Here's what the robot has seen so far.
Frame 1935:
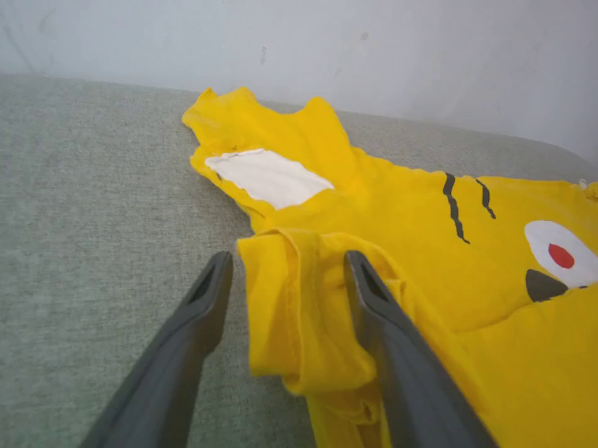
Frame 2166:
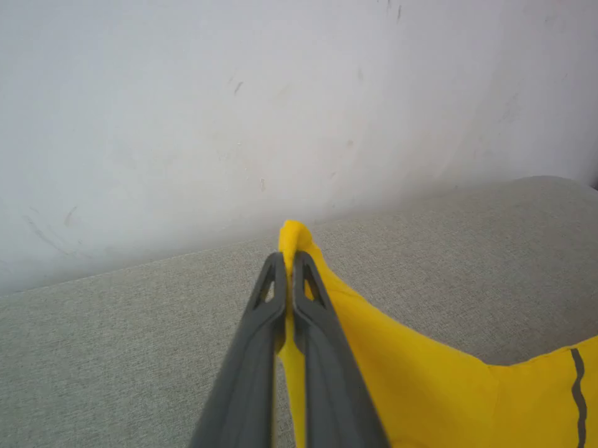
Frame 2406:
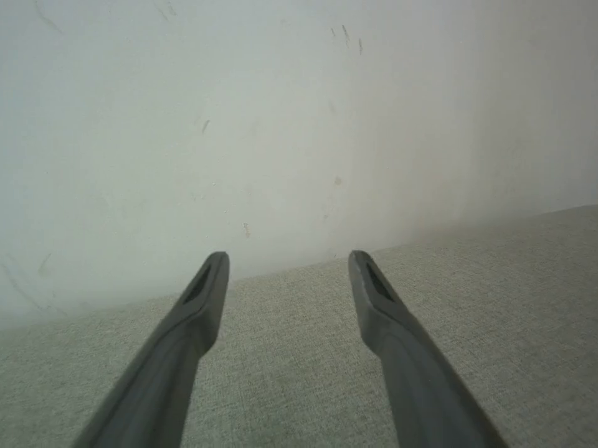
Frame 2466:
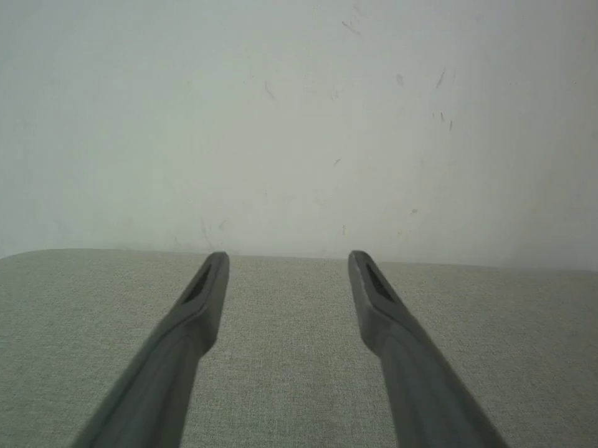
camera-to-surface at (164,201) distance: 56.6 centimetres
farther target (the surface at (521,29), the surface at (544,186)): the surface at (544,186)
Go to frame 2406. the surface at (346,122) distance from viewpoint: 36.9 centimetres
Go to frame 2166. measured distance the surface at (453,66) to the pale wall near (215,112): 30.0 centimetres
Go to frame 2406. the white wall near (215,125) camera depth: 32.9 centimetres
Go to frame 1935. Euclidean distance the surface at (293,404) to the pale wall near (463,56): 51.9 centimetres
